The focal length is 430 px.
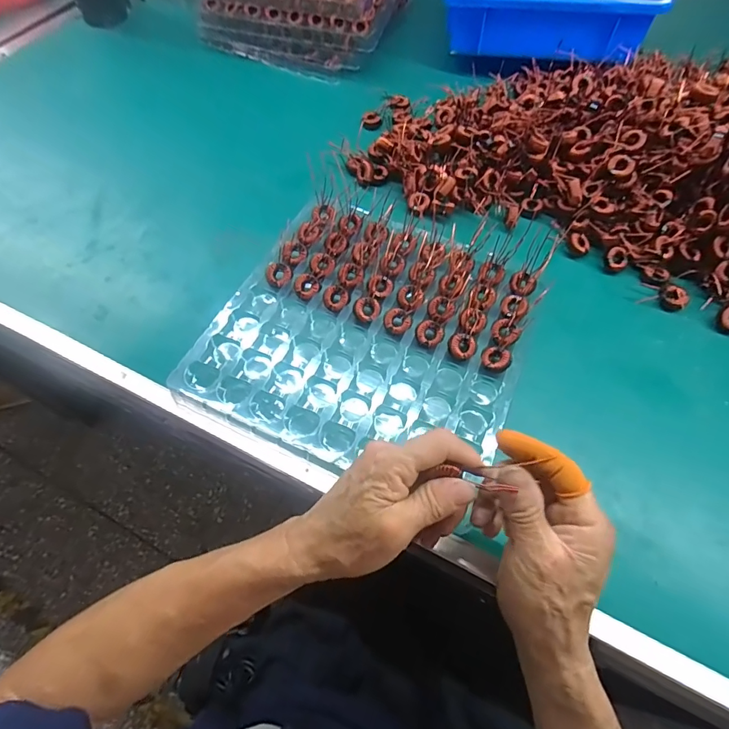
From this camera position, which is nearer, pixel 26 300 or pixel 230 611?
pixel 230 611

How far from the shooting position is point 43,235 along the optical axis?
0.498 meters

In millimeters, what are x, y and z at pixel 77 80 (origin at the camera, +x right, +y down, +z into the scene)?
(-454, -448, 677)

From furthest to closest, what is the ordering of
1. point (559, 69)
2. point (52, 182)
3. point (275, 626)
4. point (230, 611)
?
point (559, 69), point (52, 182), point (275, 626), point (230, 611)

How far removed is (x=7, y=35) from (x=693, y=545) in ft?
3.921

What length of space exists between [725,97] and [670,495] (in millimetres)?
439

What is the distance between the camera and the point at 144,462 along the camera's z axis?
1.064m

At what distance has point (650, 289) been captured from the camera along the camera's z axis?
1.537 feet

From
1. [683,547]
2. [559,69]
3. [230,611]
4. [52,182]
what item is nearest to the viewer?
[230,611]

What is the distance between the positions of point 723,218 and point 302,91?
0.600m

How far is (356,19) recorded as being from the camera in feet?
2.062

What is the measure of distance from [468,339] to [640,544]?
0.220 metres

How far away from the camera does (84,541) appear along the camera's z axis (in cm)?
98.6

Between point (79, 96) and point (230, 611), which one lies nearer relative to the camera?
point (230, 611)

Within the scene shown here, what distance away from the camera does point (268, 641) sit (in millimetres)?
419

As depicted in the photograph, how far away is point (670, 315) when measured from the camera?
46.2cm

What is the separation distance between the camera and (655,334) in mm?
449

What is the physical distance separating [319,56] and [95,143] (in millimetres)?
362

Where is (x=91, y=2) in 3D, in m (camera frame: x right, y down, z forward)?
(-0.473, -0.626, 0.741)

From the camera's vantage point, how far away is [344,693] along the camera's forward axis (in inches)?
14.56

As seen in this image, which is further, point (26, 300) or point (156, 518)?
point (156, 518)

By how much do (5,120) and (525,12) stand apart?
73.9 cm

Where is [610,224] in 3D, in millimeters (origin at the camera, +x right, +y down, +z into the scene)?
(280, -160, 489)
